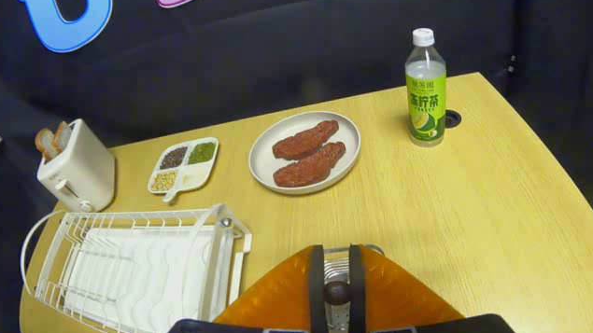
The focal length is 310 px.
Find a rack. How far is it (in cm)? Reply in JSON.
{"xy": [135, 273], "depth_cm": 35.5}
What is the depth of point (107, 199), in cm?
51.1
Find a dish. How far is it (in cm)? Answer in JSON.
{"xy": [304, 152], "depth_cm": 51.5}
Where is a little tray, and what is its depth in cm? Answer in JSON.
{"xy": [184, 163], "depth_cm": 56.5}
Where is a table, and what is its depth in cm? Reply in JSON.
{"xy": [500, 217], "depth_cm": 34.7}
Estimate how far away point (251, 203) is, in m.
0.46
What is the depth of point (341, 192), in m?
0.45
